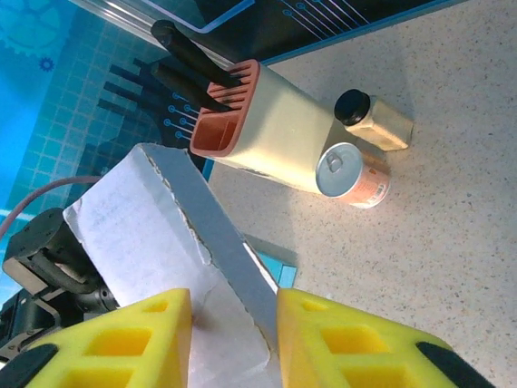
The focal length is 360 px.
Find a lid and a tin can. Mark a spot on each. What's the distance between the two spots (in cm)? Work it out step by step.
Lid: at (352, 106), depth: about 41.6 cm
Tin can: at (352, 177), depth: about 43.9 cm
Offset across the image: about 8.4 cm
Depth offset = 43.9 - 41.6 = 2.3 cm
Total distance = sqrt(offset across the image^2 + depth offset^2) = sqrt(8.4^2 + 2.3^2) = 8.7 cm
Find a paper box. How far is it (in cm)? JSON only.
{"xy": [152, 228], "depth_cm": 10.4}
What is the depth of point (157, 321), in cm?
7.2
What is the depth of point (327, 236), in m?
0.523
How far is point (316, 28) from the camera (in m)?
0.666
